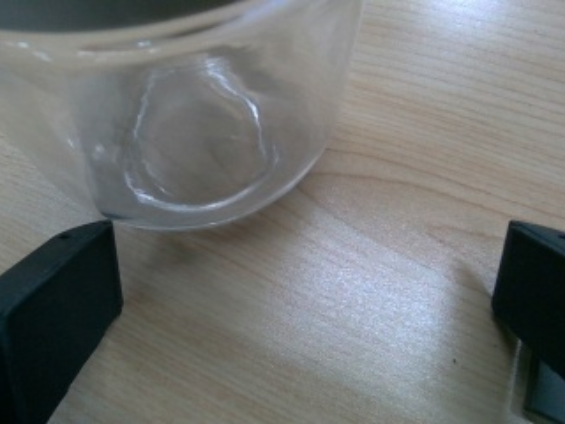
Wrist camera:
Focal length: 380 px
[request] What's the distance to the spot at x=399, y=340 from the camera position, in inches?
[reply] About 3.8 in from the camera.
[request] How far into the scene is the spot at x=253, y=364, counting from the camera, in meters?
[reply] The spot at x=253, y=364 sits about 0.093 m away.
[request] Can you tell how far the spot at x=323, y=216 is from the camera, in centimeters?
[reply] About 11.1 cm.
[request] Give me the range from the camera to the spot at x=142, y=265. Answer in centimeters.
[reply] Roughly 10.4 cm from the viewpoint.
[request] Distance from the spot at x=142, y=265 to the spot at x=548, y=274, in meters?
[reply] Best guess: 0.094 m.
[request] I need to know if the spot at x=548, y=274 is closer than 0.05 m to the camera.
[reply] No.
